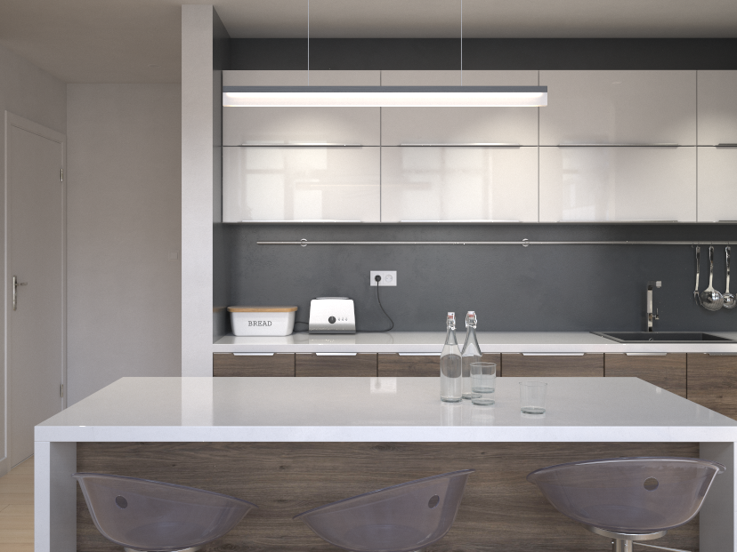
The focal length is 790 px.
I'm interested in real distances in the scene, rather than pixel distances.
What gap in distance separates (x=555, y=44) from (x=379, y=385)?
263 centimetres

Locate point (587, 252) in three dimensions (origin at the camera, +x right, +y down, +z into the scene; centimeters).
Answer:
(123, -14, 446)

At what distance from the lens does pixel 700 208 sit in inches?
163

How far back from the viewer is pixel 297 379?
9.14ft

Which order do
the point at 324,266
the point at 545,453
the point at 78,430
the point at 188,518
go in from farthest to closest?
the point at 324,266 > the point at 545,453 > the point at 78,430 > the point at 188,518

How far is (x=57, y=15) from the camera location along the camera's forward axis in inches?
155

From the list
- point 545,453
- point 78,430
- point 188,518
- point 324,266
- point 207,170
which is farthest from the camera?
point 324,266

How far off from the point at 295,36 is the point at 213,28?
0.66 meters

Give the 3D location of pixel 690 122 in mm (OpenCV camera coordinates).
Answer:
(1674, -802, 4133)

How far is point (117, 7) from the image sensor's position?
3805 mm

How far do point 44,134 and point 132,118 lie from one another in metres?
0.66

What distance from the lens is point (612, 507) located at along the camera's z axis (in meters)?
1.86

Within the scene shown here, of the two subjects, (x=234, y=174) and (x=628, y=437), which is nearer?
(x=628, y=437)

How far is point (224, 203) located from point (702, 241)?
8.64ft

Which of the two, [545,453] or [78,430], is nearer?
[78,430]

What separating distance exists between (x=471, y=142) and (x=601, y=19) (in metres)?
0.92

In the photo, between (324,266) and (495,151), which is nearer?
(495,151)

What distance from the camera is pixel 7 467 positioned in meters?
4.61

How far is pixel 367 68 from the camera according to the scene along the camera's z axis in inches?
173

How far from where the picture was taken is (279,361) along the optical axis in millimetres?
3835

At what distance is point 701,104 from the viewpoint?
4.13 metres

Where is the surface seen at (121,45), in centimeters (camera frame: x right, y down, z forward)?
(-144, -134, 452)

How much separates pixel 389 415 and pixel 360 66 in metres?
2.71
